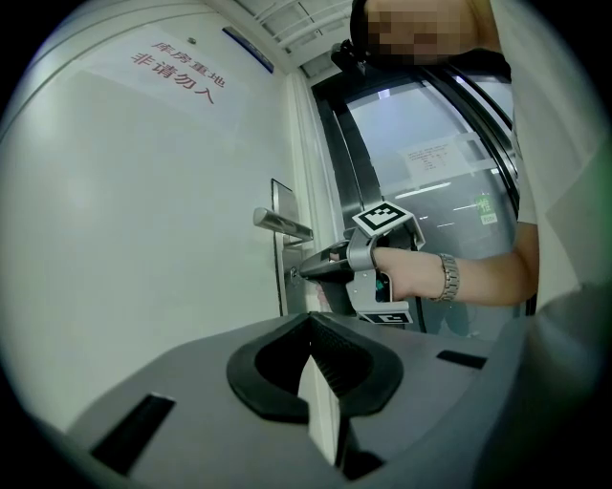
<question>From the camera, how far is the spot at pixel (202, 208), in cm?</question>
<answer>Approximately 15.9 centimetres.</answer>
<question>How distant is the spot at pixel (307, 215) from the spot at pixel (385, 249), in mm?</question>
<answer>212 millimetres</answer>
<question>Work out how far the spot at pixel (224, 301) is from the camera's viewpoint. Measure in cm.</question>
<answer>That's 16.1 centimetres.</answer>
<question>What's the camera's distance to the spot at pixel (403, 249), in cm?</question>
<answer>Roughly 16.1 centimetres from the viewpoint.</answer>
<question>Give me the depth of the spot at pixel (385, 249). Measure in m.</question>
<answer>About 0.166 metres.</answer>
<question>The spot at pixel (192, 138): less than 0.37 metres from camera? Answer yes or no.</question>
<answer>Yes.</answer>
